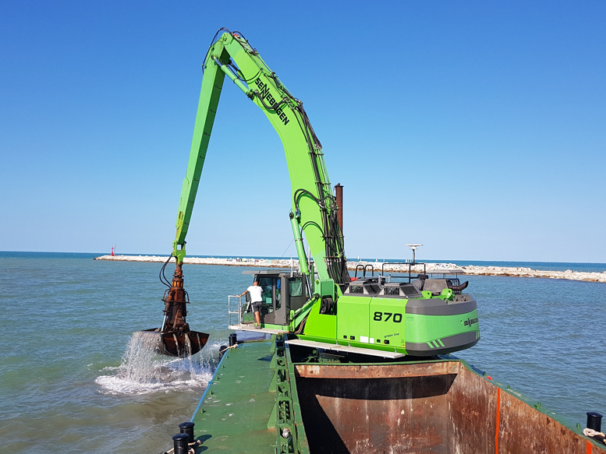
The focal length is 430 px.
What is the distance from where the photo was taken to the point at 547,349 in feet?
64.1

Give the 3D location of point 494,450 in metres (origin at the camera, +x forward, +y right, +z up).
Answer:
(7.76, 3.49, -4.09)

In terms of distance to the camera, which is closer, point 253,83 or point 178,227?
point 253,83

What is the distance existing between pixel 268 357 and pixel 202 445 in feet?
19.3

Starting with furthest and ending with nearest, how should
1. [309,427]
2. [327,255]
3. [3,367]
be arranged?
[3,367]
[327,255]
[309,427]

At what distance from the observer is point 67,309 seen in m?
30.6

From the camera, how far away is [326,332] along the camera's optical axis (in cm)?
1030

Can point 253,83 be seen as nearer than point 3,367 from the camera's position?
Yes

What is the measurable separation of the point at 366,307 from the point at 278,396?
3669mm

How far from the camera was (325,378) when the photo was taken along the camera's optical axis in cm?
909

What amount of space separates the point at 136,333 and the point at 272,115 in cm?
806

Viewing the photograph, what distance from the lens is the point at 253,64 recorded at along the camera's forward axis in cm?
1256

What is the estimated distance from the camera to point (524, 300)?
41100mm

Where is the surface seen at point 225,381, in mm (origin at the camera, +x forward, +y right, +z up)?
(9964, -1801, -3572)

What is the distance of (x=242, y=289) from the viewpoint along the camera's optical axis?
162ft

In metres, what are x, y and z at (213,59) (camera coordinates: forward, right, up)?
(13.79, -2.87, 5.36)

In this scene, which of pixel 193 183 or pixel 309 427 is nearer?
pixel 309 427

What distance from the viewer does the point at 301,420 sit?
19.2 ft

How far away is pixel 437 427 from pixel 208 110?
37.2 ft

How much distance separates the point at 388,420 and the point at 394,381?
33.9 inches

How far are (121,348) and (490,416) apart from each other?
16896mm

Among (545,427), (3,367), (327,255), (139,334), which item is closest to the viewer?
(545,427)

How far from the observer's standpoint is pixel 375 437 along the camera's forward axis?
361 inches
